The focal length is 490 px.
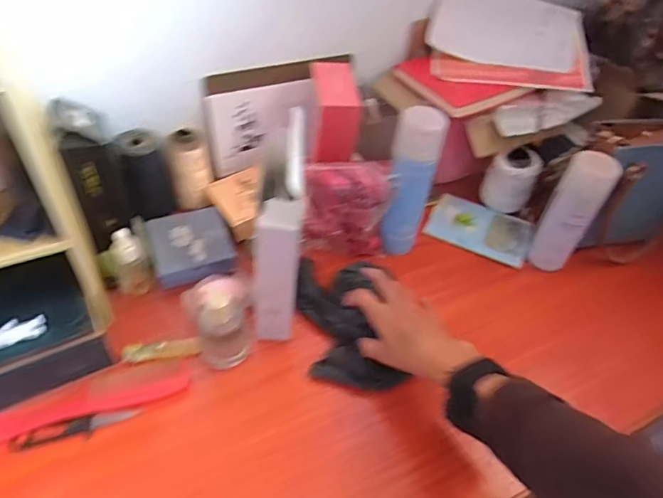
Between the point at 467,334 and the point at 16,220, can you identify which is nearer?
the point at 16,220

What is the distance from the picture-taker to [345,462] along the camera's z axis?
486 mm

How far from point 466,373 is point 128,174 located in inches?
17.94

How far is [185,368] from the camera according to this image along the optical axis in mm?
522

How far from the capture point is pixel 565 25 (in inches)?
28.49

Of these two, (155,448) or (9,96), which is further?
(155,448)

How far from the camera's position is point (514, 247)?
0.696 meters

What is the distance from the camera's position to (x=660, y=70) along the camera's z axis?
709mm

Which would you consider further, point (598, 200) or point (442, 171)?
point (442, 171)

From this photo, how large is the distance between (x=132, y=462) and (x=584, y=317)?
0.656m

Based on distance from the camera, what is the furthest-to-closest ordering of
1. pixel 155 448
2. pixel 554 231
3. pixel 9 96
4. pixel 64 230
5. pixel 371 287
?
1. pixel 554 231
2. pixel 371 287
3. pixel 155 448
4. pixel 64 230
5. pixel 9 96

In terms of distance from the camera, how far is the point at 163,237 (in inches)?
23.48

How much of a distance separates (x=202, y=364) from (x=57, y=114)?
29.8 cm

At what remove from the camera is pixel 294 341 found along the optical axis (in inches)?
21.58

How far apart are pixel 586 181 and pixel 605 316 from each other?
0.282m

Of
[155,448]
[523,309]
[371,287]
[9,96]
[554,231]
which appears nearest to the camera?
[9,96]

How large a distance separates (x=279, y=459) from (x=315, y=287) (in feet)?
0.666

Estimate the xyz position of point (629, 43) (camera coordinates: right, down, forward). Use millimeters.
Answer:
(408, -282, 666)

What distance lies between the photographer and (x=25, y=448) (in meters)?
0.460

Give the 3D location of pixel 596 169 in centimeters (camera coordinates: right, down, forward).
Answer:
(30.5, -9.1, 56.2)

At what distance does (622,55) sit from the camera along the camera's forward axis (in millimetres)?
681

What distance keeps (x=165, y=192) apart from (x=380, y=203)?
0.993 feet

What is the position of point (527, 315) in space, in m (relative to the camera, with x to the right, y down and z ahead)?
(0.296, 0.100, 0.736)
